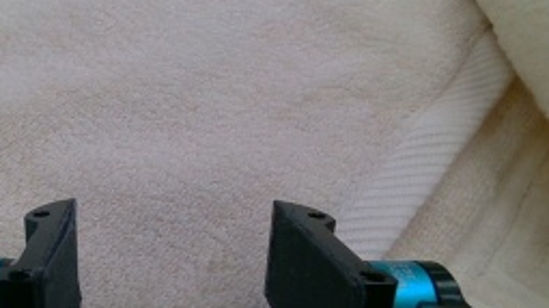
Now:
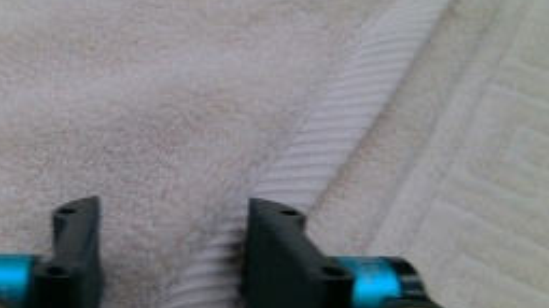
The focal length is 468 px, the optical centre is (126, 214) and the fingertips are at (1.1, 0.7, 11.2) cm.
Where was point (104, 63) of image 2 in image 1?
[163, 127]
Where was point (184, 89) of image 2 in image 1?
[235, 169]
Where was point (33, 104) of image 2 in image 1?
[94, 161]
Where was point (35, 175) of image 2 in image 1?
[88, 227]
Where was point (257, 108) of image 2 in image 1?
[303, 195]
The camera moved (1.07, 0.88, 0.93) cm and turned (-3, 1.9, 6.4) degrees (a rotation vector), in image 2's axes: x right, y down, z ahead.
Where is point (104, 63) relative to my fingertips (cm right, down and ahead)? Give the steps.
Match in image 1: (163, 127)
Lens distortion: small
With the camera's turn undone = (163, 127) rotated by (3, -1.9, -6.4) degrees = (136, 99)
Disparity in y = 99 - 63 = 36 px
Pixels from centre = 99 - 214 = -115 px
Depth = (focal length * move down - pixels from centre * move ahead) / disparity = (468 * 0.88 - (-115) * 0.93) / 36 = (411.84 - (-106.95)) / 36 = 518.79 / 36 = 14.4 cm
Right of the camera = (x - centre x) * depth / focal length = (104 - 126) * 14.4 / 468 = -0.7 cm
Down from the camera = (y - centre y) * depth / focal length = (63 - 214) * 14.4 / 468 = -4.6 cm
From the fingertips = (right, down, depth) - fingertips = (-0.7, -4.6, 14.4) - (1.1, 0.7, 11.2) = (-1.8, -5.3, 3.2) cm
Would the fingertips close on that exact spot? no
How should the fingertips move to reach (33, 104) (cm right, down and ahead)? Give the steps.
Match in image 1: (94, 161)
Lens distortion: small
With the camera's turn undone = (94, 161) rotated by (3, -1.9, -6.4) degrees = (71, 141)
Disparity in x = 71 - 33 = 38 px
Pixels from centre = 71 - 126 = -55 px
Depth = (focal length * move right - pixels from centre * move ahead) / disparity = (468 * 1.07 - (-55) * 0.93) / 38 = (500.76 - (-51.15)) / 38 = 551.91 / 38 = 14.5 cm
Right of the camera = (x - centre x) * depth / focal length = (33 - 126) * 14.5 / 468 = -2.9 cm
Down from the camera = (y - centre y) * depth / focal length = (104 - 214) * 14.5 / 468 = -3.4 cm
From the fingertips = (right, down, depth) - fingertips = (-2.9, -3.4, 14.5) - (1.1, 0.7, 11.2) = (-4.0, -4.1, 3.3) cm
Would the fingertips close on that exact spot? no
